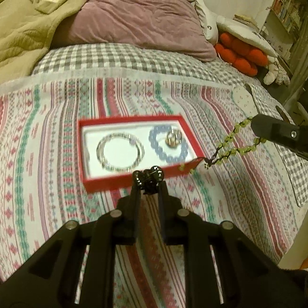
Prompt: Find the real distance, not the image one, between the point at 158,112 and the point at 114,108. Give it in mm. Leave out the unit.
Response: 98

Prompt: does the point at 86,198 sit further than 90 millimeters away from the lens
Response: yes

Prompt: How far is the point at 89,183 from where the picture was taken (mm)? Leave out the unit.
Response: 156

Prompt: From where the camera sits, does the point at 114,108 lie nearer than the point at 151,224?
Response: no

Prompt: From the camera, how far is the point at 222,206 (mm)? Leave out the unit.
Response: 237

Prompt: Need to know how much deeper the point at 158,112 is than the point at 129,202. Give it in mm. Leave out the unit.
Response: 222

